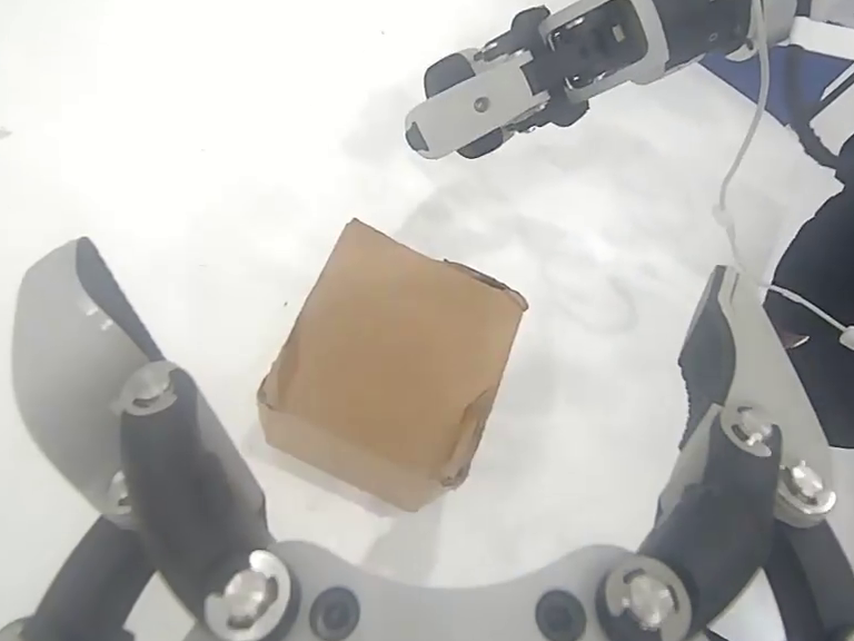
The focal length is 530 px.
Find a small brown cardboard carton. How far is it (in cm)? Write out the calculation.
Position in the image: (384, 380)
Opposite edges: (297, 321), (488, 414)
Span in the image = √((488 - 297)² + (414 - 321)²) = 212 px
Actual span ≈ 7.8 cm
Distance = focal length × actual span / span in the image = 530 × 7.8 / 212 = 19.5 cm
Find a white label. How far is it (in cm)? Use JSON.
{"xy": [833, 40], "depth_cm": 18.4}
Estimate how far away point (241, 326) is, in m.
0.268
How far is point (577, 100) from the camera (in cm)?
22.0
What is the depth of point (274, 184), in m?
0.316
